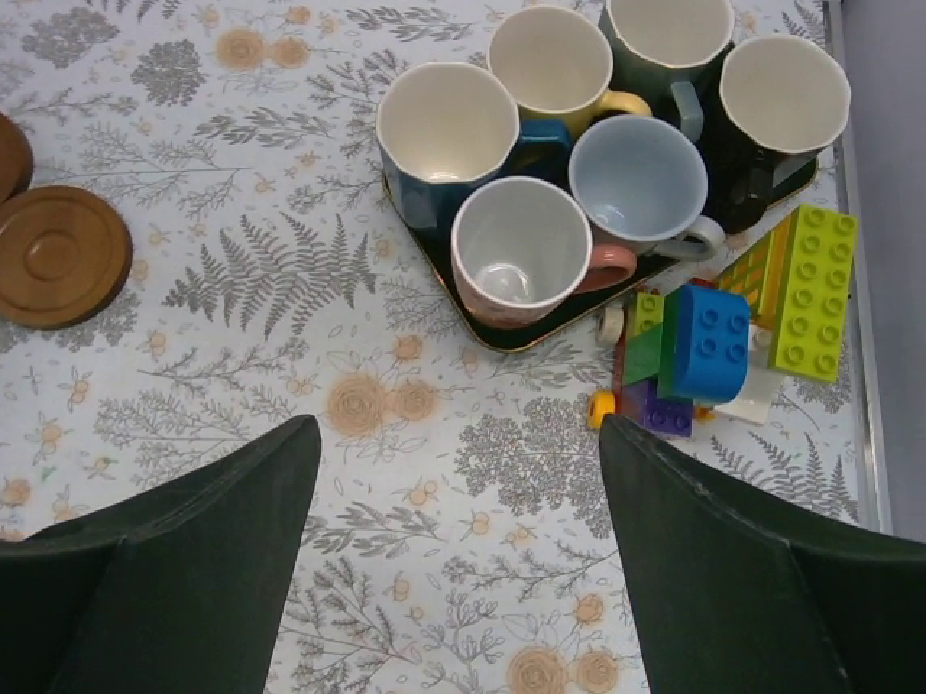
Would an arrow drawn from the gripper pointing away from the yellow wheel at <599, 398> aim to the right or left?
left
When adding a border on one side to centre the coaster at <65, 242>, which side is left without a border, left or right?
right
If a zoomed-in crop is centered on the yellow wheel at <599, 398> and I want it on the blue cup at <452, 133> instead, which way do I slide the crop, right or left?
left
